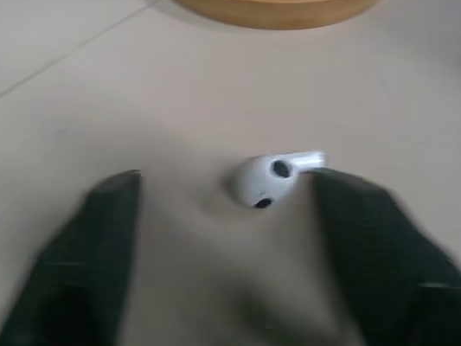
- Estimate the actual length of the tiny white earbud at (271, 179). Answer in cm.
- 2.7 cm.
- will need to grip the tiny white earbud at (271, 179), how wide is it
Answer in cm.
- 1.3 cm.
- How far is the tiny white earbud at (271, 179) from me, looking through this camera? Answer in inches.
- 3.7 in.
